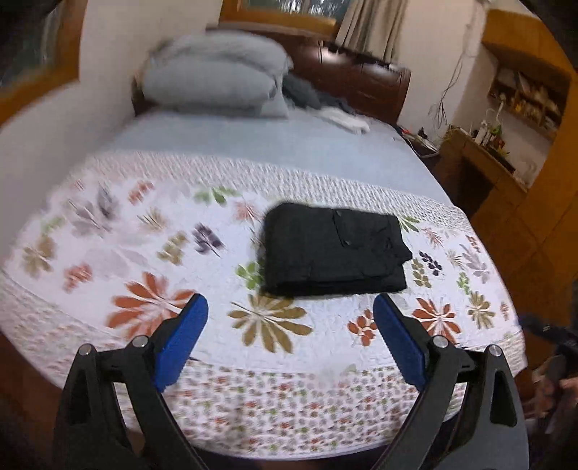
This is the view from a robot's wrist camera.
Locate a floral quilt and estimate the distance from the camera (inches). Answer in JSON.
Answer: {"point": [151, 253], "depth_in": 16.4}
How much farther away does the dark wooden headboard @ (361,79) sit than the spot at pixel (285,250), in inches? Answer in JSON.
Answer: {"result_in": 41.6}
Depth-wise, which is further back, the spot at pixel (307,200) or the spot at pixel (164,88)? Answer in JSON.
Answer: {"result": "spot at pixel (164,88)"}
